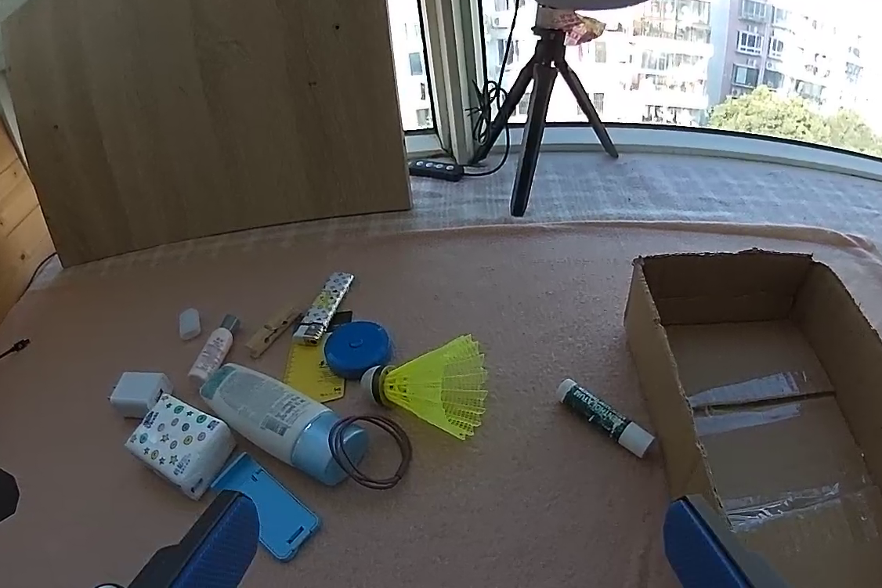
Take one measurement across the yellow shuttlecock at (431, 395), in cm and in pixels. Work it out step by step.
Physical size ~ 4.7 cm
Edges: (418, 357), (444, 431)
Size in the image = sqrt((444 - 418)**2 + (431 - 357)**2) = 78 px
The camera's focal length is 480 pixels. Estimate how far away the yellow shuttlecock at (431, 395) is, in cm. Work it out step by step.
Depth = focal length * physical size / size in the image = 480 * 4.7 / 78 = 28.9 cm
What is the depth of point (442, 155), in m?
0.579
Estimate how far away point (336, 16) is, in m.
0.372
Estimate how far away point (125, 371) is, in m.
0.377
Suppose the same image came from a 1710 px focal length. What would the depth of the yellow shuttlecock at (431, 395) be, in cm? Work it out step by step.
Depth = focal length * physical size / size in the image = 1710 * 4.7 / 78 = 103.0 cm
